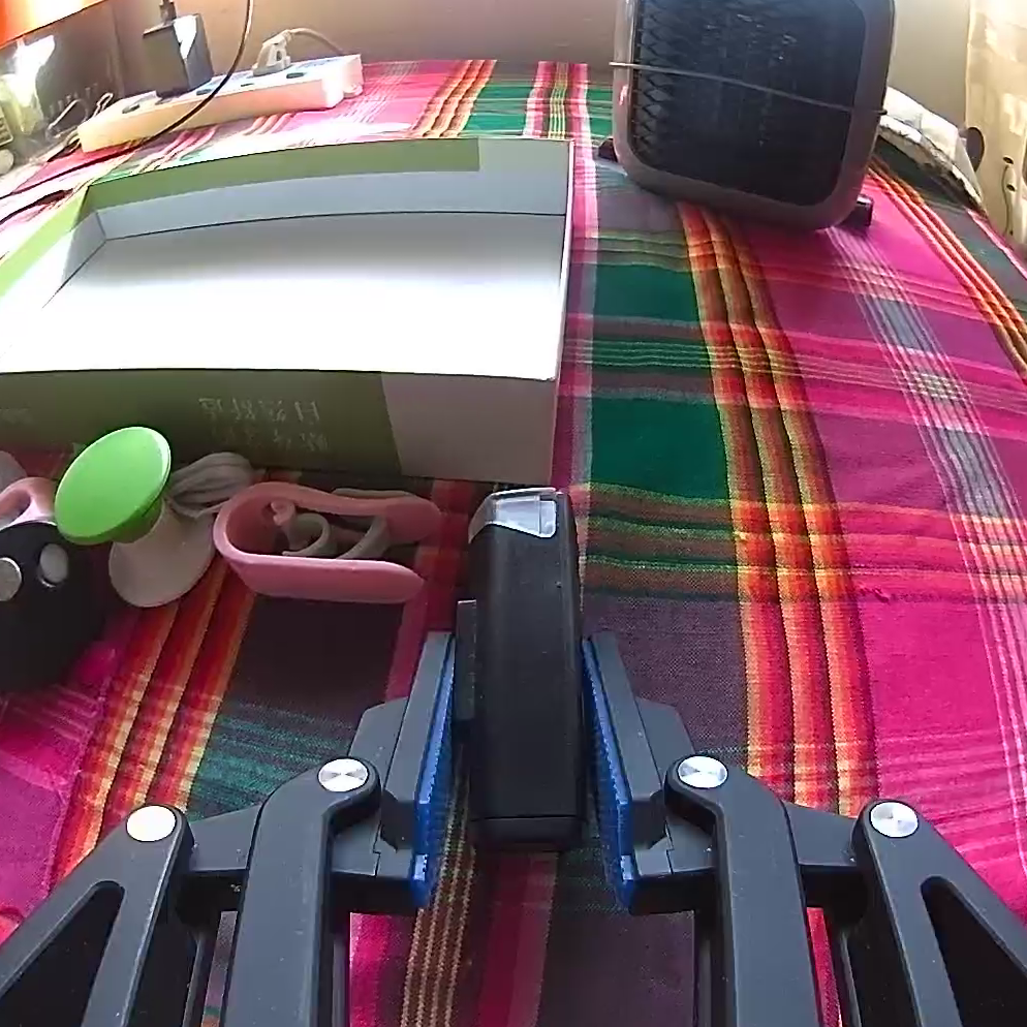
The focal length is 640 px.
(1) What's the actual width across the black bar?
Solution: In reality, the black bar is 18 mm wide.
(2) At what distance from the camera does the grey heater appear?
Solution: From the look of it, the grey heater is 199 mm from the camera.
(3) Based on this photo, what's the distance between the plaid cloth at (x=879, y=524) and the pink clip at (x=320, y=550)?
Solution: In the real scene, the plaid cloth and the pink clip are separated by 140 mm, point to point.
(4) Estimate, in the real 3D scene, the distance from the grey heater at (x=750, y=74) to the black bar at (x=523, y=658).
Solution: Straight-line distance, the grey heater to the black bar: 234 mm.
